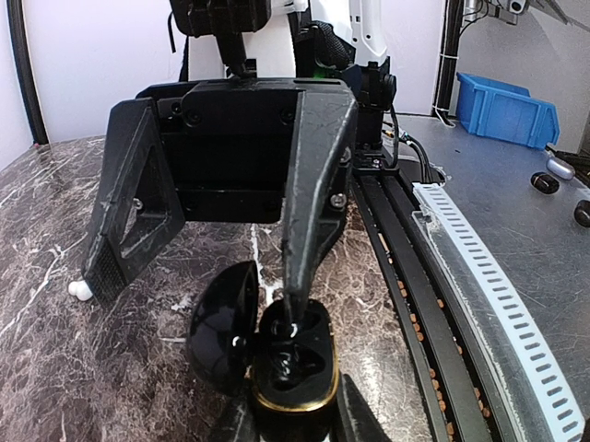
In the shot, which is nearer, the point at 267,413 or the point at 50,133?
the point at 267,413

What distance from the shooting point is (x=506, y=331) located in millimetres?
203

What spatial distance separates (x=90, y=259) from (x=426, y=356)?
0.222m

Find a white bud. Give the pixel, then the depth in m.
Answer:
(79, 291), 0.232 m

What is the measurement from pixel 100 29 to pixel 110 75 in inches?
4.44

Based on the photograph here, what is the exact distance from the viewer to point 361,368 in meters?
0.195

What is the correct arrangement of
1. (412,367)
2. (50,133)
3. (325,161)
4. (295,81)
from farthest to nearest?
(50,133), (412,367), (295,81), (325,161)

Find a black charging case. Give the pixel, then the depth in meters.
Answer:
(294, 373), 0.072 meters

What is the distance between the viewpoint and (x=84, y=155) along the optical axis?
51.2 cm

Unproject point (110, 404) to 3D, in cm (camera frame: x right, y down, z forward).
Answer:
(-11.8, 12.2, 16.4)

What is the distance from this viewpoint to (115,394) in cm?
17.1

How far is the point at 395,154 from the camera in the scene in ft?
1.318

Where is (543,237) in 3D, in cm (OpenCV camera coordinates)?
(31.4, 1.8, 30.0)

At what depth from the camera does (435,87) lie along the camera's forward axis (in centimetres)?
64.0

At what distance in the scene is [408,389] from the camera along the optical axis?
17.9cm

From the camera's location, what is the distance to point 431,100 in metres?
0.661

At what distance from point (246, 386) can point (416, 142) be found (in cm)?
48.9

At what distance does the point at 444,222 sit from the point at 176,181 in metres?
0.293

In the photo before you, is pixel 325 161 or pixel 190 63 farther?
pixel 190 63
